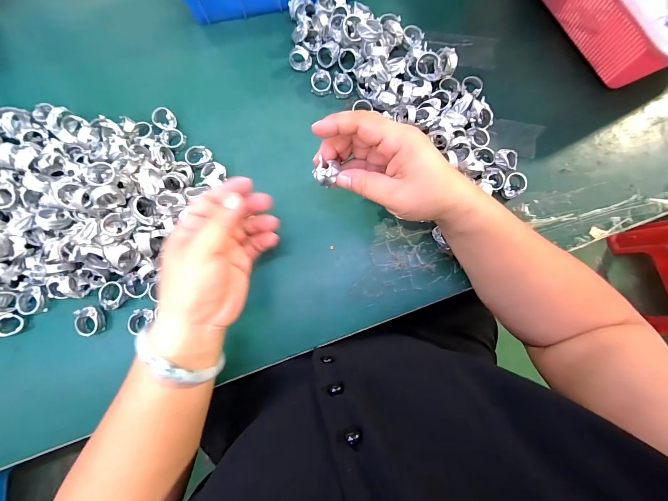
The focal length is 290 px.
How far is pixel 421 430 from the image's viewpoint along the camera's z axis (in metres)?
0.180

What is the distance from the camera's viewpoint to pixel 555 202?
32.6 cm

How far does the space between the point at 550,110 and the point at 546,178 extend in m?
0.089

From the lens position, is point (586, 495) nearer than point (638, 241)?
Yes

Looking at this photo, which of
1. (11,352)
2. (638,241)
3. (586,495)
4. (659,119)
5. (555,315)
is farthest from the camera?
(638,241)

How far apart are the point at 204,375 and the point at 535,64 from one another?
1.629 ft

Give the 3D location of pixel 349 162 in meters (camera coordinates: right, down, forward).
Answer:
(0.014, -0.081, 0.264)

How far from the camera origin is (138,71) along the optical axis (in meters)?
0.367

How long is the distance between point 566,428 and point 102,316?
402mm

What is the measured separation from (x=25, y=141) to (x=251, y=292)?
30.8 cm

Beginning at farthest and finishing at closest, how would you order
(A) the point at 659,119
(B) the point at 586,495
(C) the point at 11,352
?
(A) the point at 659,119 → (C) the point at 11,352 → (B) the point at 586,495

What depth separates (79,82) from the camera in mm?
362

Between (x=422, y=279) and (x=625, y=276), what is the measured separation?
123.2cm

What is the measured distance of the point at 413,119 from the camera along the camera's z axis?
0.310 m

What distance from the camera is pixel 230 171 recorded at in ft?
1.069

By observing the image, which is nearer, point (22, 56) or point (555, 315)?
point (555, 315)

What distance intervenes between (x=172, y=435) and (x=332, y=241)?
22.3 cm

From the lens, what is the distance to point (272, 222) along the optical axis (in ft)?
0.847

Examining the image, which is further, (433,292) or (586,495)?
(433,292)

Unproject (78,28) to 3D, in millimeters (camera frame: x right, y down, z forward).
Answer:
(-338, -295, 378)

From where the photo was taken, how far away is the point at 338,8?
13.49 inches

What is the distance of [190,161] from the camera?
1.091 ft

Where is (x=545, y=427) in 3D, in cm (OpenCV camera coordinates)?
(12.3, 10.3, 16.6)
